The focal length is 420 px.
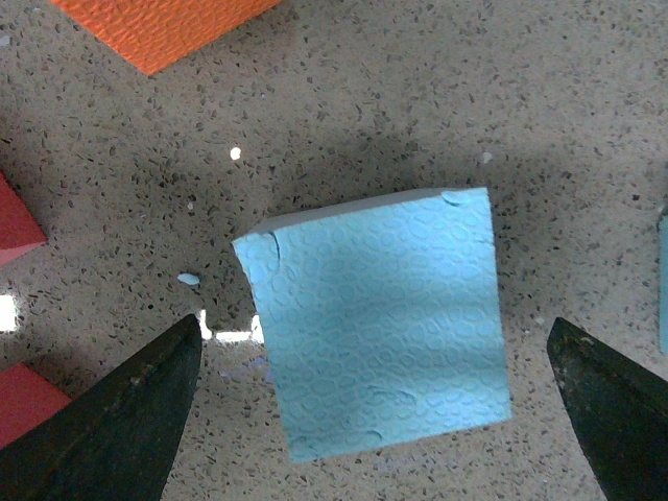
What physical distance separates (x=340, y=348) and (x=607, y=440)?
57 millimetres

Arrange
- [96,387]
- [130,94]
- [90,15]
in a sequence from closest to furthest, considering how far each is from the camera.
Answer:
[96,387] → [90,15] → [130,94]

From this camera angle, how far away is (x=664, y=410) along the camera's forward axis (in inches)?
2.74

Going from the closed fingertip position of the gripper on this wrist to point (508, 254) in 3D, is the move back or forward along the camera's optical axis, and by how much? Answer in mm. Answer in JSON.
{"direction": "forward", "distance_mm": 60}

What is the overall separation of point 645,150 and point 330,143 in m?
0.12

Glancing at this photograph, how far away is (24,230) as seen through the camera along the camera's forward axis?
0.14m

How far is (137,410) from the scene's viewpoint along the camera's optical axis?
0.233 ft

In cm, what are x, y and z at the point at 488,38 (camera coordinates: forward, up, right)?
(15.1, 8.0, 5.7)

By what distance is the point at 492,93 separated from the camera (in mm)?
153

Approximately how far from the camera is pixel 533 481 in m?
0.17

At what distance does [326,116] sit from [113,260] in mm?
93

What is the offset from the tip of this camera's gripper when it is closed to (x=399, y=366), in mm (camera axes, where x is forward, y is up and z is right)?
(-2, -8, 5)

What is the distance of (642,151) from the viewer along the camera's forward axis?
16.1 cm

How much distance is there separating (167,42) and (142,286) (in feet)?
0.27

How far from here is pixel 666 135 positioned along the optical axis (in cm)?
16.1

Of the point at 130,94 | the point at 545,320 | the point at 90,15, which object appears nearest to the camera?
the point at 90,15

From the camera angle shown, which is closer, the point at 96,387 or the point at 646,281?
the point at 96,387

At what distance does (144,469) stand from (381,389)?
5.3 cm

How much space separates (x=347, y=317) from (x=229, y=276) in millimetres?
71

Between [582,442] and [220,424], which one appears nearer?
[582,442]

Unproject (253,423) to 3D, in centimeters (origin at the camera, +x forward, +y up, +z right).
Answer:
(16.1, -6.5, -3.1)

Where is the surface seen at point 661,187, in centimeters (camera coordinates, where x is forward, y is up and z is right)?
(16.3, 2.7, 13.0)

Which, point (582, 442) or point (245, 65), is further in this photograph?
point (245, 65)

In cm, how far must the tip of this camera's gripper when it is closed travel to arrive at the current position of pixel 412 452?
9.3

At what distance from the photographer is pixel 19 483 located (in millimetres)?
55

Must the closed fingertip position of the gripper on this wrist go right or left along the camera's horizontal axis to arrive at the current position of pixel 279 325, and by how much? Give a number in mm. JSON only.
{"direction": "left", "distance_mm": 23}

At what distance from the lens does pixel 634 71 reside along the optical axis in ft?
0.52
